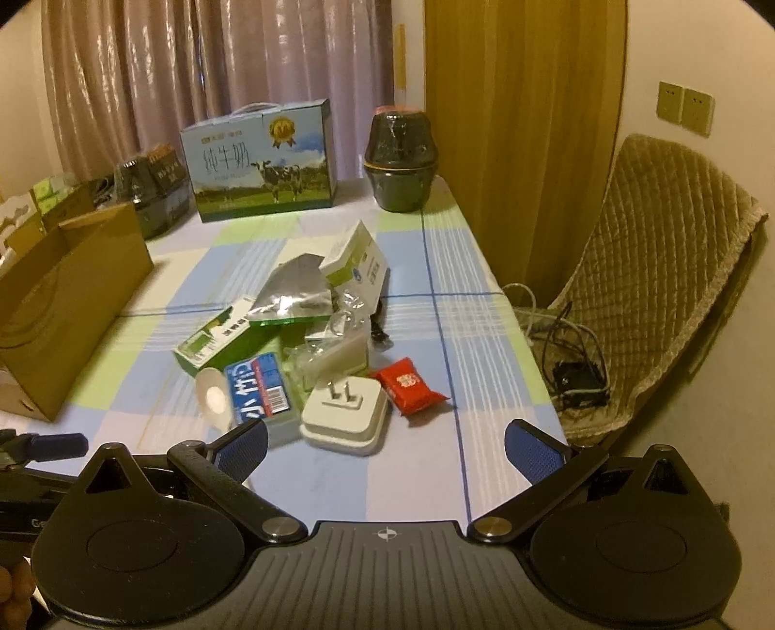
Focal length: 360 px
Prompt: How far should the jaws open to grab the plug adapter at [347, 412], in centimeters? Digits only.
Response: 6.7

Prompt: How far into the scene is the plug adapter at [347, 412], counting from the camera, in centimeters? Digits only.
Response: 27.7

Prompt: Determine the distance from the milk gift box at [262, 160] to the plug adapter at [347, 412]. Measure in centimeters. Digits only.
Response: 51.4

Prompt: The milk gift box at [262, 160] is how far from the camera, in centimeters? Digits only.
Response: 57.1

